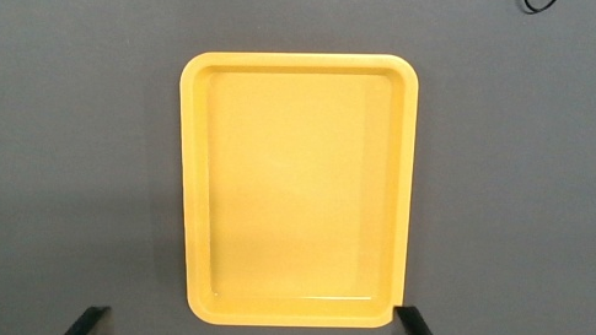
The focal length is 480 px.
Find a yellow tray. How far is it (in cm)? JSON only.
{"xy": [298, 141], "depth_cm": 56.6}
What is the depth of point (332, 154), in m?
0.568
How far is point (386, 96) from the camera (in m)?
0.551
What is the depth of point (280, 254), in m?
0.598
